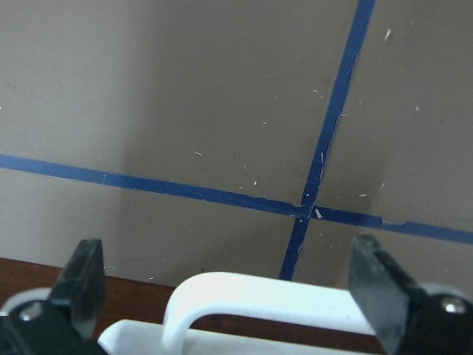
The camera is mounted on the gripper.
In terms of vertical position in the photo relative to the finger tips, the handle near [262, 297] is further down.
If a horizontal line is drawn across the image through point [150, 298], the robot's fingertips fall above it.
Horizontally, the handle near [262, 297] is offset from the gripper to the right.
